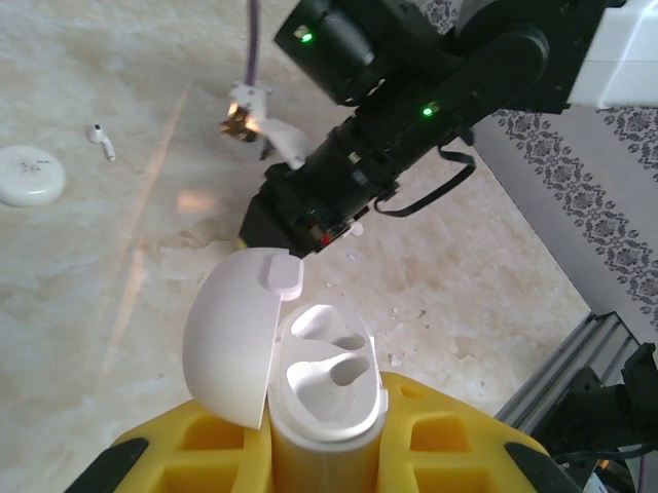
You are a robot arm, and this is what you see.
<question>Which one is less deep in the scene, the spot at pixel (525, 49) or the white charging case seen at (324, 411)?</question>
<answer>the white charging case seen at (324, 411)</answer>
<question>Guess how far the spot at pixel (21, 314) is from the lens. No need to be exact.</question>
<answer>25cm</answer>
<question>How far back from the lens is the tabletop seen at (463, 288)? No need to be exact.</question>
<answer>51cm</answer>
